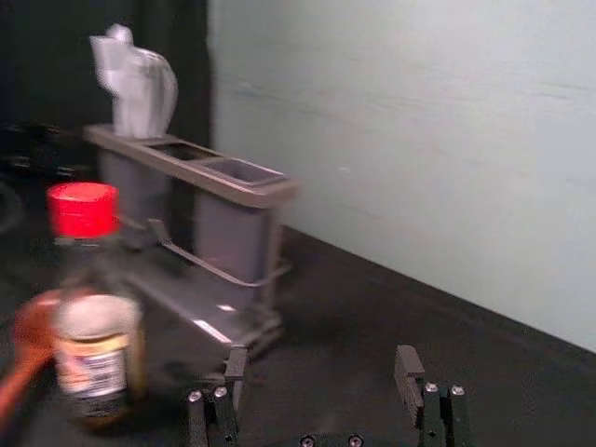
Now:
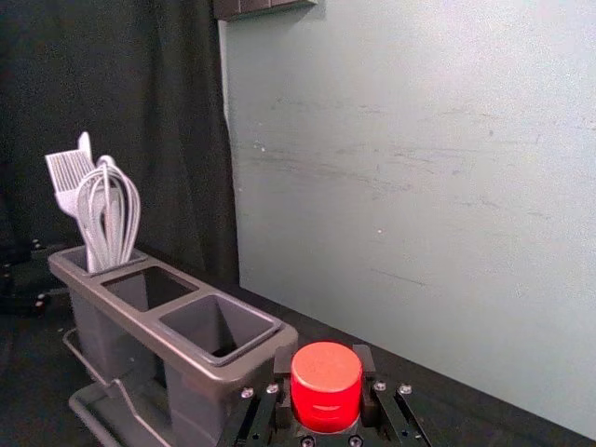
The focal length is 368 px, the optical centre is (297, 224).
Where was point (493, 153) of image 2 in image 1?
[447, 106]
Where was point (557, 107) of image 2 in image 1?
[501, 72]
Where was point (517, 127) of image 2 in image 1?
[469, 85]
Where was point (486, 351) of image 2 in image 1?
[421, 275]
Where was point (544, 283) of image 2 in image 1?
[472, 219]
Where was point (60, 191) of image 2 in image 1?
[107, 71]
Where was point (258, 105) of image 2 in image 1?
[244, 41]
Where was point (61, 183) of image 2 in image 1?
[109, 65]
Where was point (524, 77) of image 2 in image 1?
[480, 43]
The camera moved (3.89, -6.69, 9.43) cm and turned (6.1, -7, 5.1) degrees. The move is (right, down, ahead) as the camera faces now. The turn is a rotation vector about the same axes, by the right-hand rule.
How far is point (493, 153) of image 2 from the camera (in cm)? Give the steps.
Same point in image 1: (447, 106)
Lens distortion: small
With the camera's turn undone = (447, 106) rotated by (-6.1, 7, -5.1) degrees = (487, 127)
Disparity in y = 127 - 153 = -26 px
Pixels from centre = 127 - 224 = -97 px
Depth = (focal length * move down - pixels from centre * move ahead) / disparity = (368 * (-6.69) - (-97) * 9.43) / (-26) = (-2461.92 - (-914.71)) / (-26) = -1547.21 / (-26) = 59.5 cm
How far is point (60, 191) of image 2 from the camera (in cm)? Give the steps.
Same point in image 1: (107, 71)
Lens distortion: small
With the camera's turn undone = (107, 71) rotated by (-6.1, 7, -5.1) degrees = (156, 136)
Disparity in x = 156 - 60 = 96 px
Pixels from centre = 156 - 297 = -141 px
Depth = (focal length * move right - pixels from centre * move ahead) / disparity = (368 * 3.89 - (-141) * 9.43) / 96 = (1431.52 - (-1329.63)) / 96 = 2761.15 / 96 = 28.8 cm
